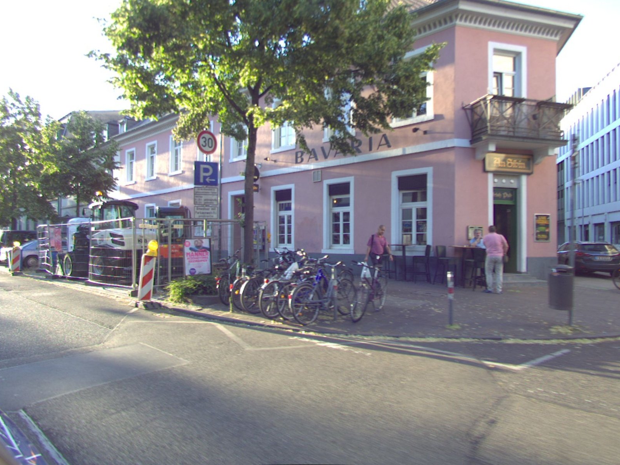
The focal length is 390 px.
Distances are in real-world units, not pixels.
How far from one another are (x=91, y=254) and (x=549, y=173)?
638 inches

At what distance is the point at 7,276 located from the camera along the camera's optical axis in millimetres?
16122

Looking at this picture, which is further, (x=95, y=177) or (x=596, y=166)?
(x=596, y=166)

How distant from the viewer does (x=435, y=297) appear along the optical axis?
9.59 meters

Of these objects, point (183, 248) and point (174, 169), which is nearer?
point (183, 248)

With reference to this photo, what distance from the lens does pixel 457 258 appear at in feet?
38.3

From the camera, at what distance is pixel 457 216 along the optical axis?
11705mm

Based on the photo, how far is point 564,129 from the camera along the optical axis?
39.1 feet

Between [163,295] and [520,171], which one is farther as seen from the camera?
[520,171]

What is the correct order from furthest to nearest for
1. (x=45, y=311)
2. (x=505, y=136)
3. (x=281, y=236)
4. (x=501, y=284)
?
(x=281, y=236), (x=505, y=136), (x=501, y=284), (x=45, y=311)

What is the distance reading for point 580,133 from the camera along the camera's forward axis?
6.36 metres

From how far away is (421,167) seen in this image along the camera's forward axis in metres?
12.5

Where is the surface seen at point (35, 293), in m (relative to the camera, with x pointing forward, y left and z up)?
(10.95, 7.80, -1.68)

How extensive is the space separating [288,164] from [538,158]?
9.14m

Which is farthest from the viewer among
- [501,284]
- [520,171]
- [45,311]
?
[520,171]

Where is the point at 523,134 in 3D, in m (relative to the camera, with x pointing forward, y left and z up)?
(11.58, -6.39, 2.85)

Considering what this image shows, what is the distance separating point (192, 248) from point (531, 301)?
27.2ft

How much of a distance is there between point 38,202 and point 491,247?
31398 mm

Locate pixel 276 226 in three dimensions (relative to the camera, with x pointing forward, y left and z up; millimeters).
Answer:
(17109, 1487, 251)

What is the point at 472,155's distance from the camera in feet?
39.1

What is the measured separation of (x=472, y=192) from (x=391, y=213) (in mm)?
2595

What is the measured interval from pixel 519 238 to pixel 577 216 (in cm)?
622

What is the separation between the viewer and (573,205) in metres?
6.68
